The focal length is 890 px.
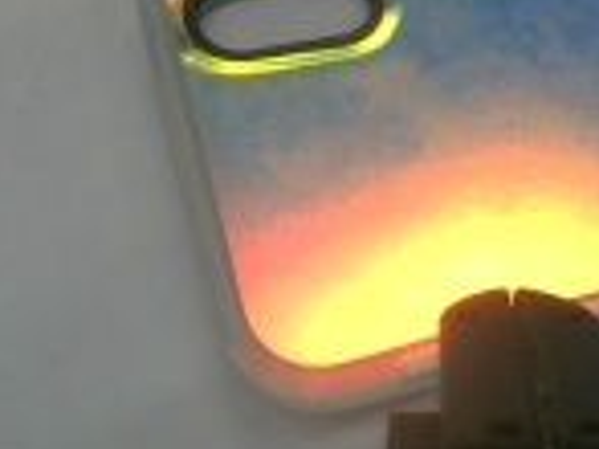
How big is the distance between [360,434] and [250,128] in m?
0.05

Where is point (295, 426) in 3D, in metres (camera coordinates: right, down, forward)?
(0.000, 0.026, 0.113)

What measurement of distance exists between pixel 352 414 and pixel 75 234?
4.6 centimetres

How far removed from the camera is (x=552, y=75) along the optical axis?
0.439 ft

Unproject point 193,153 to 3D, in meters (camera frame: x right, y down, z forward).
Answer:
(-0.014, -0.010, 0.129)

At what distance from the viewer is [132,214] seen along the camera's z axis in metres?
0.13

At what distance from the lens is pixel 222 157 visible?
130 millimetres

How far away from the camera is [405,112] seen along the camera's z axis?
132 mm

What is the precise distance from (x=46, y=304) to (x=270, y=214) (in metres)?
0.03

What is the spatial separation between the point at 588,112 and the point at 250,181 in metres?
0.05

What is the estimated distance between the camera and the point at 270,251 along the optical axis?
12.3cm

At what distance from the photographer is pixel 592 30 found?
0.450 ft

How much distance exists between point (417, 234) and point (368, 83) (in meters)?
0.03

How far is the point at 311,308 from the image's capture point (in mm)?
119

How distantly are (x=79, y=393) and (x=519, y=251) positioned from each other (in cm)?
6.1

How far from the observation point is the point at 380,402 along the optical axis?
0.11 meters

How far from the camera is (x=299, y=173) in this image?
128mm

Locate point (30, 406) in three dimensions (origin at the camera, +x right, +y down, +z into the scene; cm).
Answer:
(-3.4, 2.3, 11.6)
